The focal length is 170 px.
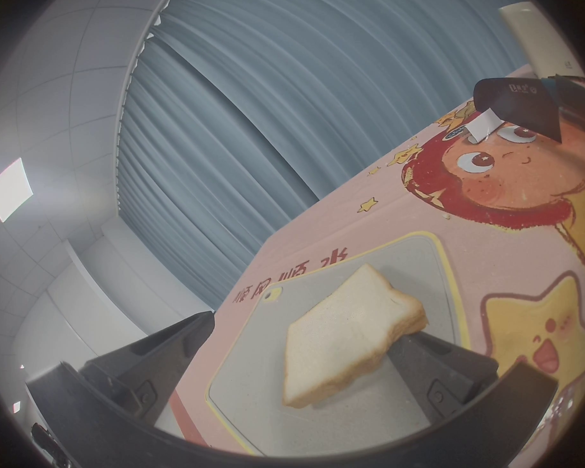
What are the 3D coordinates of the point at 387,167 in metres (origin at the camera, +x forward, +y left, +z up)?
(0.304, -0.199, 0.139)

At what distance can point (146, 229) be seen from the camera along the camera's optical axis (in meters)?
2.127

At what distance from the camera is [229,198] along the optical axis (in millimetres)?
1282

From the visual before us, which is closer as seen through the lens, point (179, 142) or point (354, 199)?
point (354, 199)

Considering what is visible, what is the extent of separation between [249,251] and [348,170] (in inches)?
43.81

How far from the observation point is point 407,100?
1.869 ft

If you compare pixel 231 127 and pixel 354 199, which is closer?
pixel 354 199

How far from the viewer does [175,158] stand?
1.192 meters

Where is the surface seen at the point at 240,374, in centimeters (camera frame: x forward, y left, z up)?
(14.6, 5.8, -15.6)

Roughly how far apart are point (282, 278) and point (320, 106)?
0.914 m

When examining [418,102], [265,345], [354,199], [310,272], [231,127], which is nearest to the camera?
[265,345]

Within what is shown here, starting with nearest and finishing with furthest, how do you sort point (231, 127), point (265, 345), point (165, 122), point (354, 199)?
point (265, 345)
point (354, 199)
point (231, 127)
point (165, 122)

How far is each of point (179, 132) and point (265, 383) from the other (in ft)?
5.153

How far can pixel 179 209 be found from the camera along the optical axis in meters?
1.541

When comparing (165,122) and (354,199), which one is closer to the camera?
(354,199)

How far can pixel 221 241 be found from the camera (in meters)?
1.604

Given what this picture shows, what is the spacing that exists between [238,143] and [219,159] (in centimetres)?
22.5

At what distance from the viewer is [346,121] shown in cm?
73.5

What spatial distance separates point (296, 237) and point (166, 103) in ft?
5.194

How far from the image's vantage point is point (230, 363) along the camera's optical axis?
0.569 ft

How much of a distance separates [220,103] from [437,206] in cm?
122.2

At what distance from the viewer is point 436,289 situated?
0.082 metres

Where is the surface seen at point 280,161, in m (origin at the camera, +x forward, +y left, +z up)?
(0.963, 0.070, 0.444)
